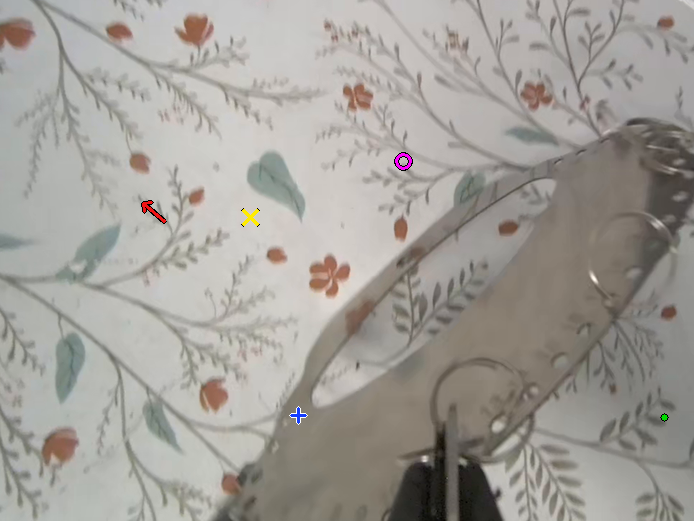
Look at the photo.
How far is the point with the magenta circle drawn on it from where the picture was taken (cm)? about 22.4 cm
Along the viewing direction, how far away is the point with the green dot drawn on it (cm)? about 19.7 cm
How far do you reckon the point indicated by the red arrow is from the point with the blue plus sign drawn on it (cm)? about 10.6 cm
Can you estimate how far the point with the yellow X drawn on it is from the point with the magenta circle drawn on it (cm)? about 7.1 cm
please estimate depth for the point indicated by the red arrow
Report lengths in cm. about 22.5 cm
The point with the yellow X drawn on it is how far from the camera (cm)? about 22.2 cm
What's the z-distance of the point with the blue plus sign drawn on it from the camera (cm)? about 20.3 cm
